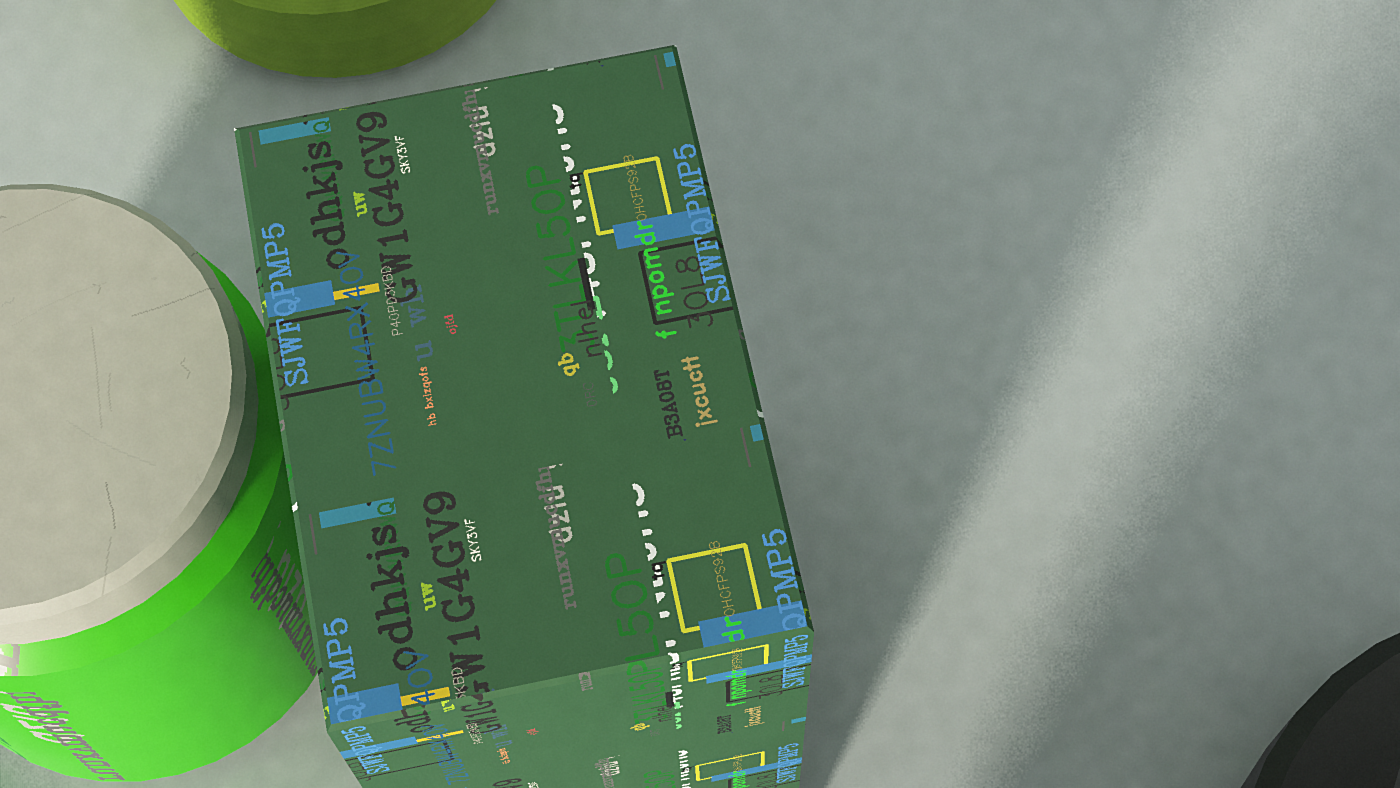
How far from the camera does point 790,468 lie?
50.6 centimetres

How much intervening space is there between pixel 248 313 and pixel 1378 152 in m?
0.253

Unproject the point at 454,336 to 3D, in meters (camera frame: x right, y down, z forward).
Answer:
(-0.035, -0.008, 0.350)

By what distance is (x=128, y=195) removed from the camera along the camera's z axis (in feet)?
1.746

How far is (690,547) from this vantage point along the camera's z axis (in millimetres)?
337

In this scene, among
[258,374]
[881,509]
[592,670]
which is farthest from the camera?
[881,509]

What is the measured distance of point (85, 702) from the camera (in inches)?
16.68

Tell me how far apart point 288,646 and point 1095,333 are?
0.182 metres

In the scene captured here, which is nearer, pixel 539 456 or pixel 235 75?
pixel 539 456

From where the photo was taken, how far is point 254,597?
42.9 centimetres

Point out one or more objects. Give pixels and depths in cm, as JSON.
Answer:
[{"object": "box", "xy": [527, 439], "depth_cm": 34.4}]

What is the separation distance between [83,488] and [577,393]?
3.86 inches

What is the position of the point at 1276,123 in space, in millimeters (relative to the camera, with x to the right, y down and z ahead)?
(127, -60, 534)

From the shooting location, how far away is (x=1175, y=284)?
520 mm

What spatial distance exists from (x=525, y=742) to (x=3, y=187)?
14.3 centimetres

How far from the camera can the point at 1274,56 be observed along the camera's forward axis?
54.1 centimetres

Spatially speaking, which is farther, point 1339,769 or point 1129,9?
point 1129,9

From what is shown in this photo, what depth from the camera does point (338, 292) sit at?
353 millimetres
